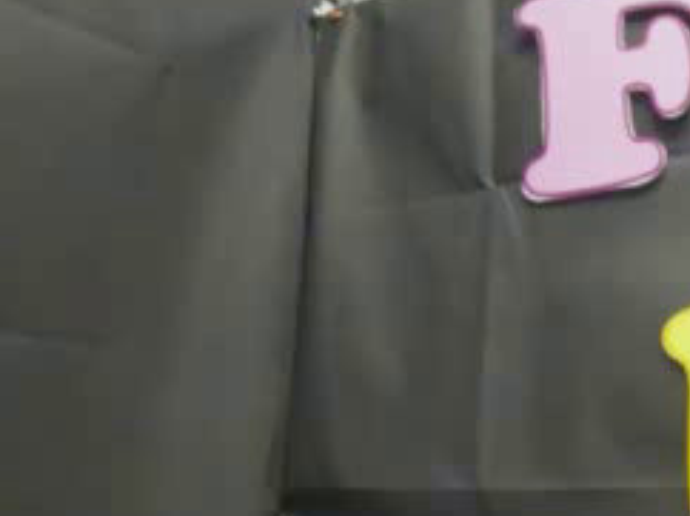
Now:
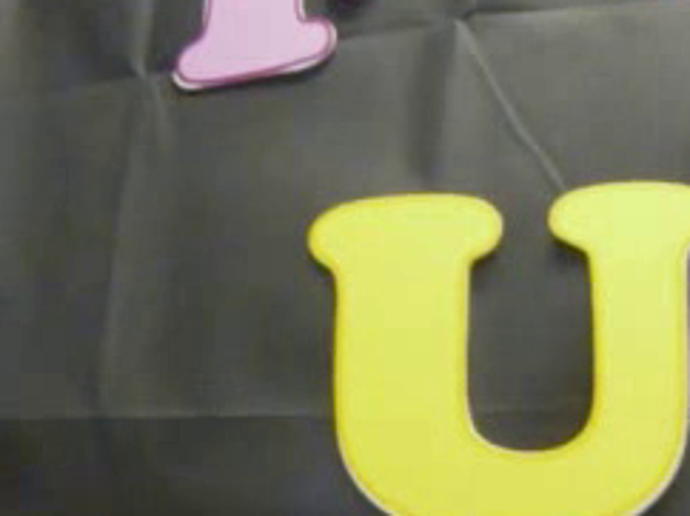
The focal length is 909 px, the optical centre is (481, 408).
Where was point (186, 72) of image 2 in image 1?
[534, 186]
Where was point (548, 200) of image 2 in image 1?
out of view
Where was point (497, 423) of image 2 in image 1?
out of view
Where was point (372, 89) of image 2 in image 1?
out of view
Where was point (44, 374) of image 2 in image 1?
[425, 451]
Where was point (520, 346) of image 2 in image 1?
out of view
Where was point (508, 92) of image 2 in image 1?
out of view
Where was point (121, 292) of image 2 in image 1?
[494, 380]
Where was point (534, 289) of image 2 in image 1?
out of view
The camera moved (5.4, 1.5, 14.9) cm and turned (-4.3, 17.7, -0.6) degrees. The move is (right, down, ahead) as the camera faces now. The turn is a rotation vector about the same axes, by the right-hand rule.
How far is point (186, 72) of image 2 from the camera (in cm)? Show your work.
Same point in image 1: (534, 186)
Lens distortion: too large to triangulate
Estimated depth ~ 87.5 cm
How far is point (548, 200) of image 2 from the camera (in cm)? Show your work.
Same point in image 1: out of view, so can't triangulate
Estimated depth ~ 75.2 cm
